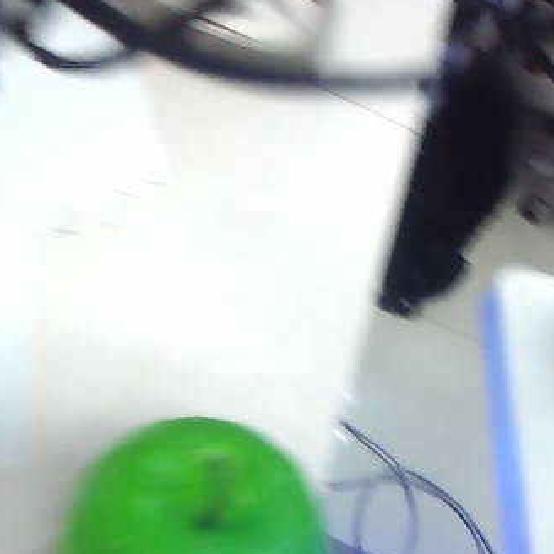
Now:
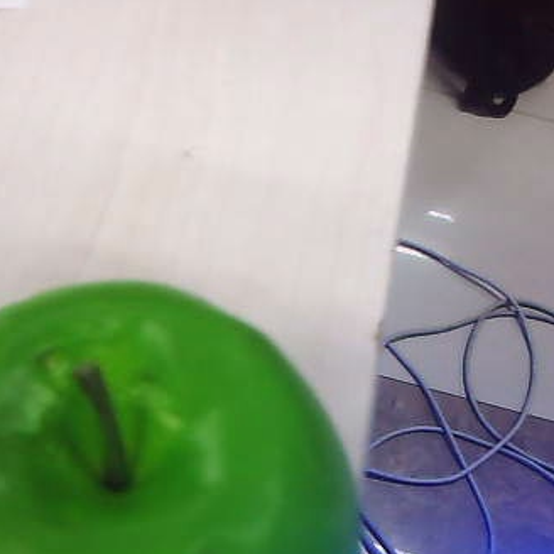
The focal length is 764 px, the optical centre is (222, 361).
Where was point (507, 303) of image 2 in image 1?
[397, 470]
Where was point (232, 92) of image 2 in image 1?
[265, 270]
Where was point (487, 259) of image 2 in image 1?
[384, 430]
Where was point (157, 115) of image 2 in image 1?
[222, 276]
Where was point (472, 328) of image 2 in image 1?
[365, 487]
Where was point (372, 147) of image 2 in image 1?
[345, 318]
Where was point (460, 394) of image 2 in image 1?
[351, 545]
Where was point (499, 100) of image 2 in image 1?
[405, 301]
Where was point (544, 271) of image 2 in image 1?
[430, 448]
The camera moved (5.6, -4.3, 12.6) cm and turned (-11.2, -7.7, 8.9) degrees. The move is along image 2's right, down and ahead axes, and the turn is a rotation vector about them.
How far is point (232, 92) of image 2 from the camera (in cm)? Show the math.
Same point in image 1: (265, 270)
Lens distortion: small
Corrected for the turn = (265, 270) rotated by (11.2, 7.7, -8.9) degrees = (346, 96)
Parallax in x = 346 − 232 = 114 px
Pixels from centre = 346 − 222 = 124 px
Depth = (focal length × move right − pixels from centre × move ahead) ÷ parallax = (764 × 5.6 − 124 × 12.6) ÷ 114 = (4278.4 − 1562.4) ÷ 114 = 2716 ÷ 114 = 23.8 cm
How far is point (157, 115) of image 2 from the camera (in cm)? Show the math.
Same point in image 1: (222, 276)
Lens distortion: small
Corrected for the turn = (222, 276) rotated by (11.2, 7.7, -8.9) degrees = (301, 111)
Parallax in x = 301 − 157 = 144 px
Pixels from centre = 301 − 222 = 79 px
Depth = (focal length × move right − pixels from centre × move ahead) ÷ parallax = (764 × 5.6 − 79 × 12.6) ÷ 144 = (4278.4 − 995.4) ÷ 144 = 3283 ÷ 144 = 22.8 cm
